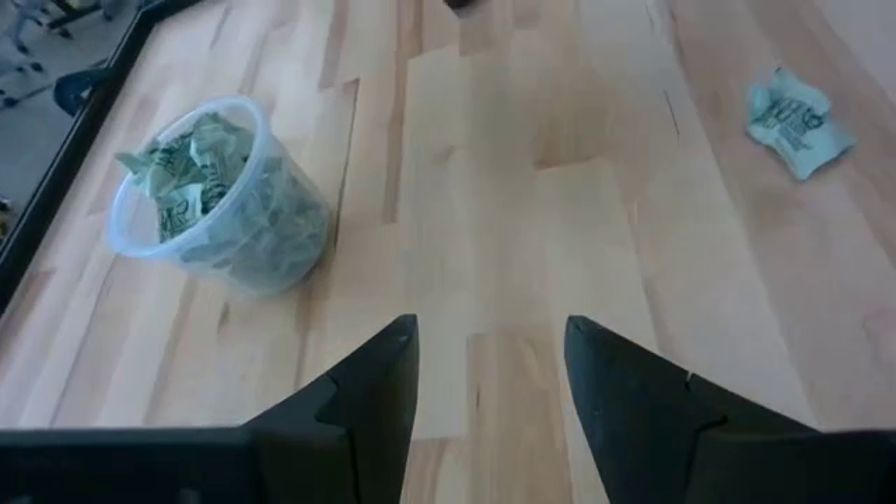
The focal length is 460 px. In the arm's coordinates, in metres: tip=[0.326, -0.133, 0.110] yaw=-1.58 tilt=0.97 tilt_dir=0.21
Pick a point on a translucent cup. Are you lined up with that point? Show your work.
Translucent cup: at (254, 245)
Where the gripper would land if lowered vertically: (550, 431)
Gap right in the image ~ -0.141 m
Gap up in the image ~ 0.096 m
Image right, in the arm's axes = (cos(yaw), sin(yaw)) = (cos(-1.58), sin(-1.58)) = (-0.009, -1.000)
Image up, in the arm's axes = (-sin(yaw), cos(yaw)) = (1.000, -0.009)
Move = gap right * image right + gap up * image up = -0.141 * (-0.009, -1.000) + 0.096 * (1.000, -0.009) = (0.097, 0.140) m
New position = tip + move = (0.326, -0.133) + (0.097, 0.140) = (0.423, 0.007) m
Distance to move = sqrt(0.097**2 + 0.140**2) = 0.170 m
Lined up (within 0.02 m)? 0.170 >= 0.02, so no
